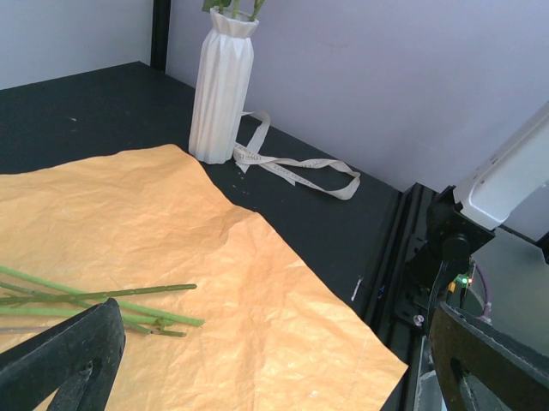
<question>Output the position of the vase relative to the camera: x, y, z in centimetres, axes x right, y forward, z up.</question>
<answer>[-6.9, 47.8, 22.5]</answer>
